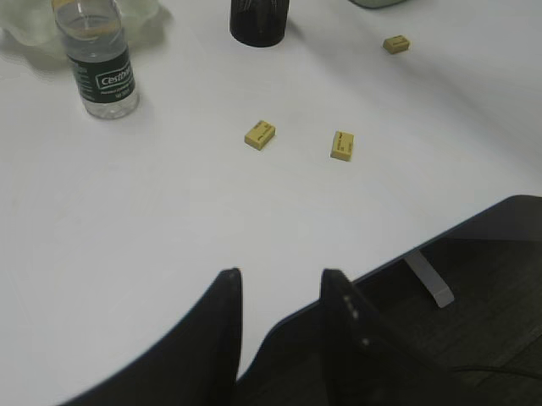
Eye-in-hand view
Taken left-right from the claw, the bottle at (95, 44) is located 16.7 cm to the left.
